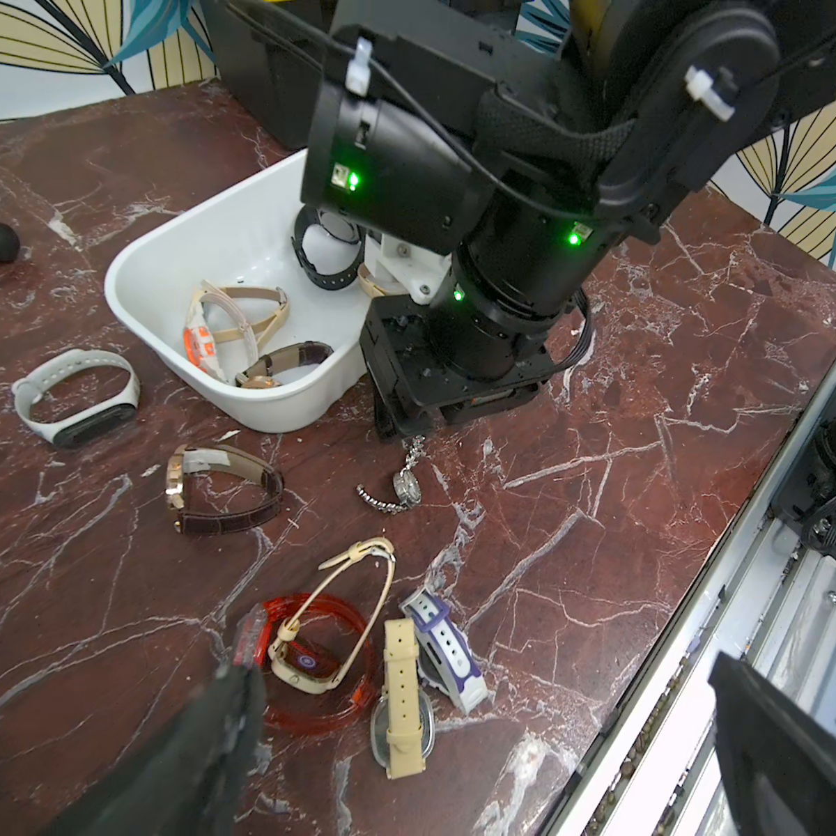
> Question for the scene: gripper goes 0.45m ahead in its facing direction — is the storage box at <127, 289> still beyond it? Answer yes or no.
no
> What left-right shift would put the TCP in line with the storage box at <127, 289>, in m?
left: 0.238
> Which way, up or down in its own camera frame, should the end effector shift to point directly at the storage box at <127, 289>?
up
